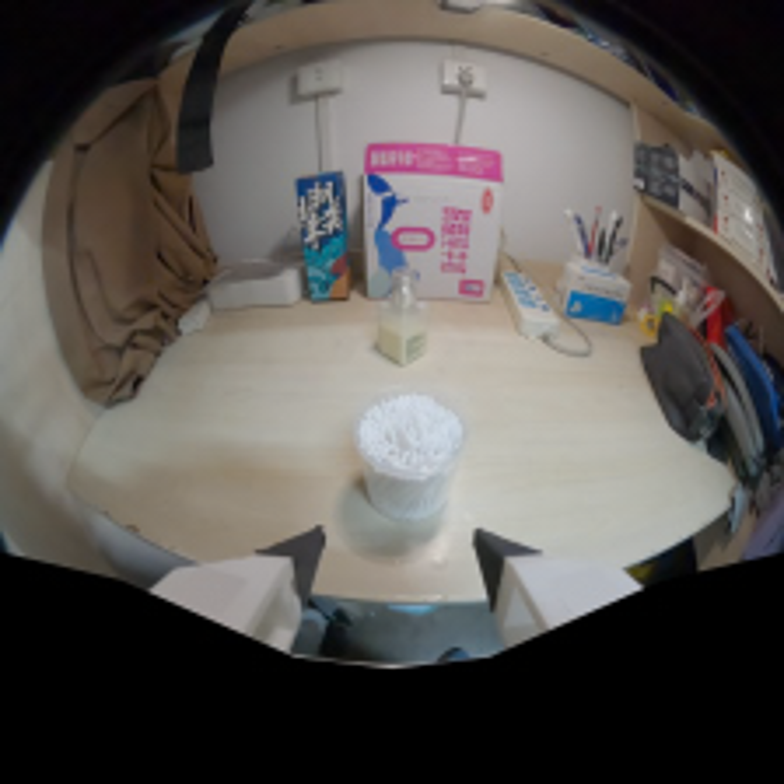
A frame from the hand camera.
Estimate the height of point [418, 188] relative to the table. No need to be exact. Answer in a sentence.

It's 0.20 metres up.

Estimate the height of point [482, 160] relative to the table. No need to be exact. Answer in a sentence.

Its height is 0.26 metres.

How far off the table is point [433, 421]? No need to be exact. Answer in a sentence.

It's 0.08 metres up.

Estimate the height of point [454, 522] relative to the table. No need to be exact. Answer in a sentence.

It's 0.00 metres up.

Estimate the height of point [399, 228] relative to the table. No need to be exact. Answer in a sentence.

It's 0.13 metres up.

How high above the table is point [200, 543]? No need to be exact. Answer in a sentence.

It's 0.00 metres up.

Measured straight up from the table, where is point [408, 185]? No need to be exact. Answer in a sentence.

Its height is 0.21 metres.

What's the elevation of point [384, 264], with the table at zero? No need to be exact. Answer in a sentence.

It's 0.07 metres up.

